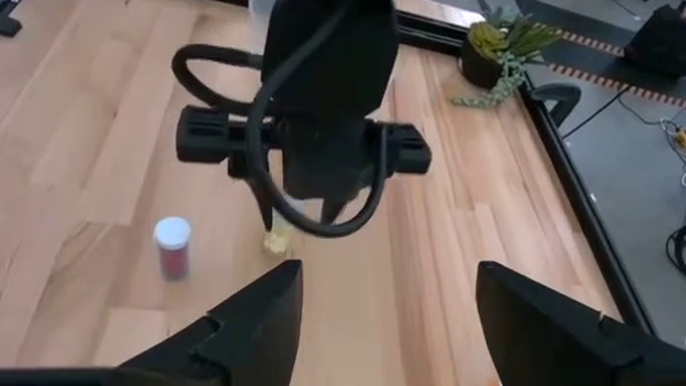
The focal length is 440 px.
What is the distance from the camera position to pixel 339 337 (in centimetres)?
37.9

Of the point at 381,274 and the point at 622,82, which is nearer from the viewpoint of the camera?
the point at 381,274

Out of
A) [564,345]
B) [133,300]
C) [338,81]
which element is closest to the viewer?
[564,345]

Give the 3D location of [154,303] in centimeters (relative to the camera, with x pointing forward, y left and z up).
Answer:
(35.7, 15.4, -9.1)

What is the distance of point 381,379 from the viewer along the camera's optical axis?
0.36 meters

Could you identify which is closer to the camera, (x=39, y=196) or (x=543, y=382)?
(x=543, y=382)

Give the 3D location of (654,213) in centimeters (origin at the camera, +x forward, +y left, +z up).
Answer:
(204.3, -150.7, -10.1)

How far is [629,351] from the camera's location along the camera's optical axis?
6.1 centimetres

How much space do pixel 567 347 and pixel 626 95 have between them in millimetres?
3320

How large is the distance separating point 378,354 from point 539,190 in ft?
1.12

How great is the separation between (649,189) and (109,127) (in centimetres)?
248.8

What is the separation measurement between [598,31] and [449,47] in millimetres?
3226

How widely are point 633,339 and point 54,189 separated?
452 mm

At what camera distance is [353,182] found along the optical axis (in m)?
0.27

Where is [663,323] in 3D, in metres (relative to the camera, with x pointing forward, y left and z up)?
(1.612, -1.234, -0.502)

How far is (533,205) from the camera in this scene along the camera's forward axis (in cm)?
55.8

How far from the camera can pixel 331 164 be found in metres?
0.25

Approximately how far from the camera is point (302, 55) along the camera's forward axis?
19.7 cm

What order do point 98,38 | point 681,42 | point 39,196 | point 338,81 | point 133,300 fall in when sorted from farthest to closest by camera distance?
point 681,42 → point 98,38 → point 39,196 → point 133,300 → point 338,81

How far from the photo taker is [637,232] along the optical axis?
6.307 ft

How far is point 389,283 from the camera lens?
0.43 meters

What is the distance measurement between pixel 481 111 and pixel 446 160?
145 mm

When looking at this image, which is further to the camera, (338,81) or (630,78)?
(630,78)
